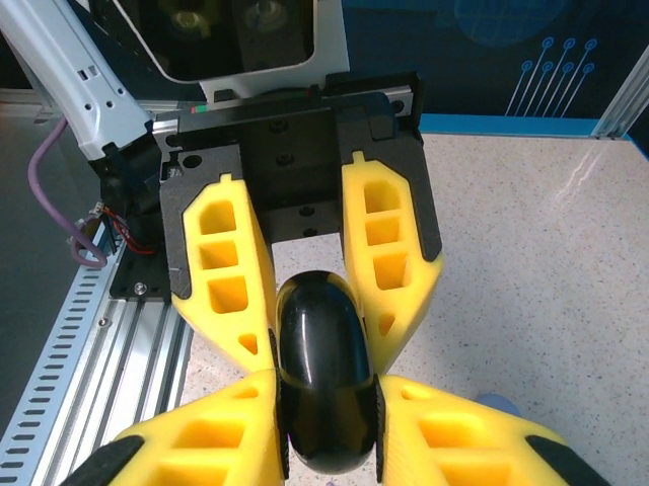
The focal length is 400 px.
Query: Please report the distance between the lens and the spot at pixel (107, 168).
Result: Roughly 37.5 centimetres.
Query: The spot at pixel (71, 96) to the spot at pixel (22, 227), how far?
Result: About 25.9 centimetres apart.
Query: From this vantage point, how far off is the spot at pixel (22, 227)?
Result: Its depth is about 50.9 centimetres.
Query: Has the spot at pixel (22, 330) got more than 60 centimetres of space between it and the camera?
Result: no
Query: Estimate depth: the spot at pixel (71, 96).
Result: About 34.5 centimetres from the camera.
